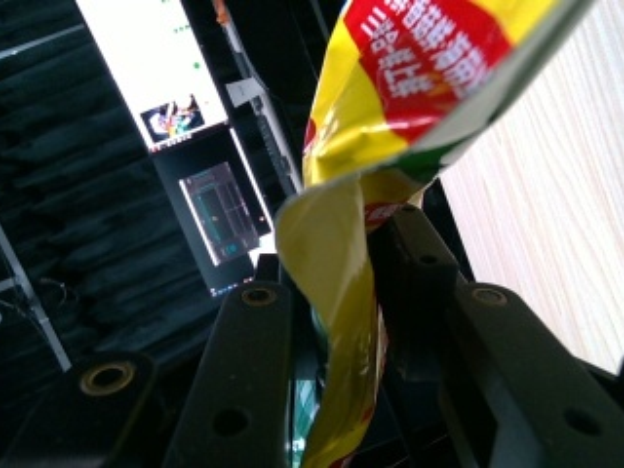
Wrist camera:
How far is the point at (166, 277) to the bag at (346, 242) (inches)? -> That's roughly 86.2 inches.
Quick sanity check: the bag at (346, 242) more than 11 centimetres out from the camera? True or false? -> False.
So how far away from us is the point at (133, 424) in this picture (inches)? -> Estimated at 2.1 inches.
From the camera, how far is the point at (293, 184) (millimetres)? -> The depth is 1519 millimetres.
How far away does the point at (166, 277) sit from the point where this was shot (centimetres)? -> It's roughly 212.7 centimetres from the lens.
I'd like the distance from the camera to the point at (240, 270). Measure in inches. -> Maybe 69.5 inches.
